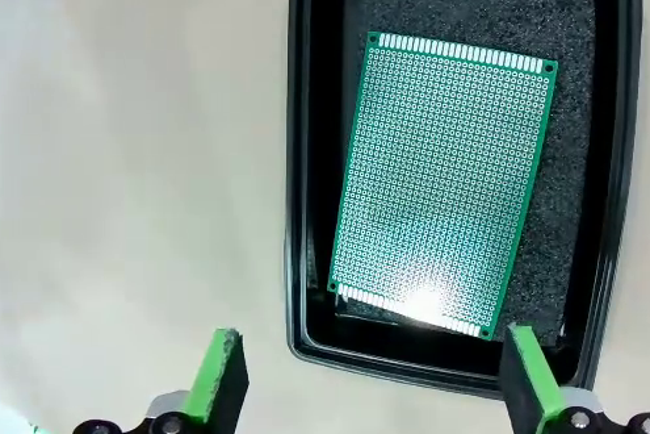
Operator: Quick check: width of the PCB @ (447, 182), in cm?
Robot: The true width of the PCB @ (447, 182) is 7.9 centimeters.
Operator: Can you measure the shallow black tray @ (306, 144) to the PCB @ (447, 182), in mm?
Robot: The direct distance between the shallow black tray @ (306, 144) and the PCB @ (447, 182) works out to 61 millimeters.
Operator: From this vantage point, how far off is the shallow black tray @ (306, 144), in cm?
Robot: The distance between the lens and the shallow black tray @ (306, 144) is 19.5 centimeters.
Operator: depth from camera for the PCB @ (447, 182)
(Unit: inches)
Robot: Measured from the camera, the PCB @ (447, 182) is 7.7 inches away.
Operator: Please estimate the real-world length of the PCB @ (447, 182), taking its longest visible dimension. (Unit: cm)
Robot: The physical length of the PCB @ (447, 182) comes to roughly 12.2 centimeters.
